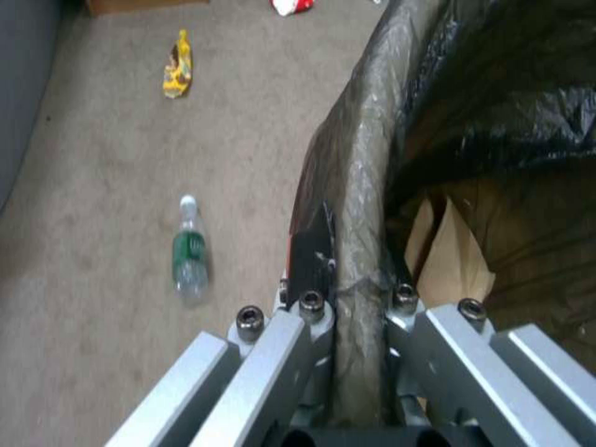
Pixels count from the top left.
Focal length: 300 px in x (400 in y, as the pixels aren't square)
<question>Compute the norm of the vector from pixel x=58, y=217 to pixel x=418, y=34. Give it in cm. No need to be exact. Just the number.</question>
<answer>74</answer>
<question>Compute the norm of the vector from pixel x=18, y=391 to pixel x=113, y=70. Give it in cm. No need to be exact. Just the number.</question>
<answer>68</answer>
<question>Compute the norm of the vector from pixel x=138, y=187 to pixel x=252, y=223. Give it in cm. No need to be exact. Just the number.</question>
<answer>27</answer>
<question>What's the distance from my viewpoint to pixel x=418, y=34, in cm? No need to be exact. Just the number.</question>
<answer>12</answer>
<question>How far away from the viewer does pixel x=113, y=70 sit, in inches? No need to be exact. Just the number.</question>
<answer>34</answer>
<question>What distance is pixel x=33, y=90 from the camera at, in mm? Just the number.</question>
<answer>769</answer>
